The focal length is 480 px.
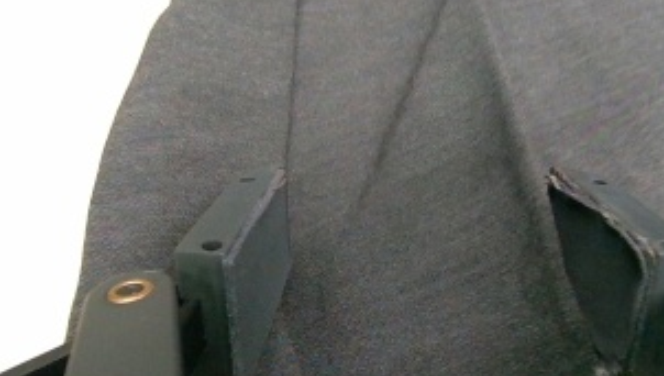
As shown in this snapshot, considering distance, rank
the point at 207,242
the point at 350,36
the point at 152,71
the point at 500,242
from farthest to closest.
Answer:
the point at 350,36
the point at 152,71
the point at 500,242
the point at 207,242

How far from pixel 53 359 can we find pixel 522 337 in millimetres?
75

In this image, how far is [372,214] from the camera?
0.382 ft

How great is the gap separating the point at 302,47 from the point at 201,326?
95 millimetres

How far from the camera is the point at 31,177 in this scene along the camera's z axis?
12.3 cm

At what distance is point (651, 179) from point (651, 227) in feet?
0.22

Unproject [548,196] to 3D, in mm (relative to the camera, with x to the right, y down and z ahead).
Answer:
(47, 2, 99)

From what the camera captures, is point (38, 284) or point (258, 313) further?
point (38, 284)

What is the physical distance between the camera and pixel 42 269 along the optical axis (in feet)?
0.37

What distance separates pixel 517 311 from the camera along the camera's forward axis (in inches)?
3.51

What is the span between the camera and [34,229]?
11.7cm

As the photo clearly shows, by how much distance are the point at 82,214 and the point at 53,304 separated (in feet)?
0.07

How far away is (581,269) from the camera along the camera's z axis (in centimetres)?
8.0

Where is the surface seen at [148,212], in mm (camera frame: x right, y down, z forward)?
(-32, 4, 88)

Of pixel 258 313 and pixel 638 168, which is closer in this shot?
pixel 258 313

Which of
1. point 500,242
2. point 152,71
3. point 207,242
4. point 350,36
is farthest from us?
point 350,36

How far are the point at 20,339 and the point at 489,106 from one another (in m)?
0.12

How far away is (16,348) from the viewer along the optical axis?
0.342ft

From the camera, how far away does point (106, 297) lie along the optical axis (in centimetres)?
6.4

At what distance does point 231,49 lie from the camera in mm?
128

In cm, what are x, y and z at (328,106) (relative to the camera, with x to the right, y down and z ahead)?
(-0.1, -2.2, 13.0)

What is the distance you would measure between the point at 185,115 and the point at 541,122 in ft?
0.31

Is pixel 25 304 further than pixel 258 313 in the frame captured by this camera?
Yes
